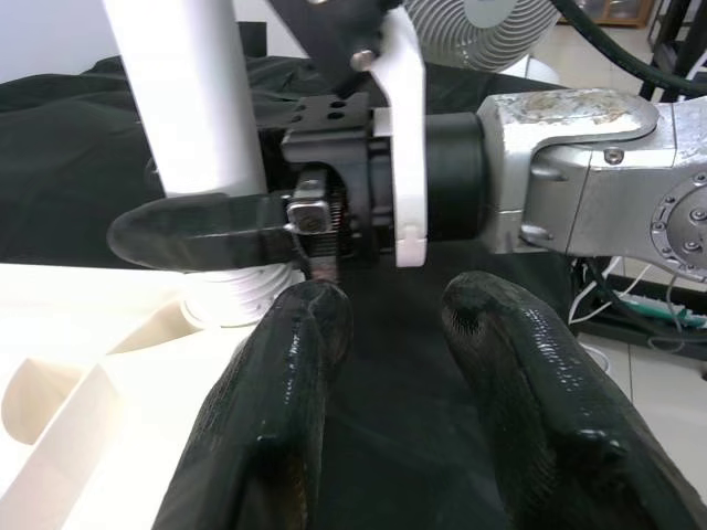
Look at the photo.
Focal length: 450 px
What's the z-distance of the surface at (582, 232) from the camera?
About 0.151 meters
Distance from camera to the surface at (73, 415) minus distance to the surface at (508, 500): what is it?
About 0.097 meters
Looking at this photo, what's the depth of the surface at (165, 137)?
About 0.144 meters
is the surface at (139, 459) behind the surface at (479, 315) depth-wise
Yes
